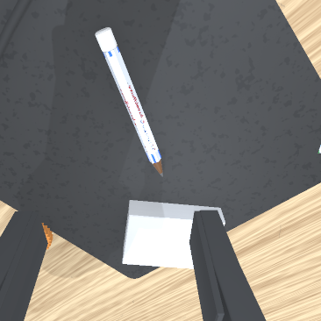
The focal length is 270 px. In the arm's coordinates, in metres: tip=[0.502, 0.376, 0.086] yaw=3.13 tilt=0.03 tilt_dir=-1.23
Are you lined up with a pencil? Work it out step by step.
Pencil: at (129, 95)
Going straight down, the gripper lands at: (127, 122)
Error right in the image ~ 0.003 m
Error up in the image ~ 0.027 m
Image right, in the arm's axes = (cos(yaw), sin(yaw)) = (cos(3.13), sin(3.13)) = (-1.000, 0.012)
Image up, in the arm's axes = (-sin(yaw), cos(yaw)) = (-0.012, -1.000)
Move = error right * image right + error up * image up = 0.003 * (-1.000, 0.012) + 0.027 * (-0.012, -1.000) = (-0.003, -0.027) m
New position = tip + move = (0.502, 0.376) + (-0.003, -0.027) = (0.499, 0.349) m
Distance to move = sqrt((-0.003)**2 + (-0.027)**2) = 0.027 m
Lined up (within 0.02 m)? 0.027 >= 0.02, so no
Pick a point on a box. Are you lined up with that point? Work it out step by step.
Box: at (160, 234)
Going straight down, the gripper lands at: (127, 122)
Error right in the image ~ 0.029 m
Error up in the image ~ -0.109 m
Image right, in the arm's axes = (cos(yaw), sin(yaw)) = (cos(3.13), sin(3.13)) = (-1.000, 0.012)
Image up, in the arm's axes = (-sin(yaw), cos(yaw)) = (-0.012, -1.000)
Move = error right * image right + error up * image up = 0.029 * (-1.000, 0.012) + (-0.109) * (-0.012, -1.000) = (-0.028, 0.109) m
New position = tip + move = (0.502, 0.376) + (-0.028, 0.109) = (0.474, 0.485) m
Distance to move = sqrt((-0.028)**2 + 0.109**2) = 0.113 m
Lined up (within 0.02 m)? 0.113 >= 0.02, so no
